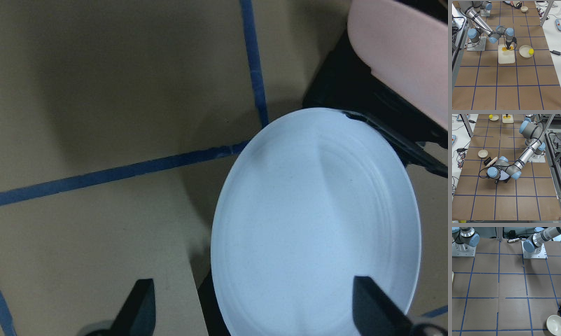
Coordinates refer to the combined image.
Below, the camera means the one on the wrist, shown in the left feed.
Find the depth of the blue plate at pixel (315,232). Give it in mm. The depth is 273 millimeters.
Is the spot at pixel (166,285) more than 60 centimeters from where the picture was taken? No
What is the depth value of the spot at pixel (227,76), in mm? Its depth is about 251 millimeters.
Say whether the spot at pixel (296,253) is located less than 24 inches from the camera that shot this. Yes
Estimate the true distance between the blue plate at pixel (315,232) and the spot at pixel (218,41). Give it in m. Around 0.172 meters, point to point.
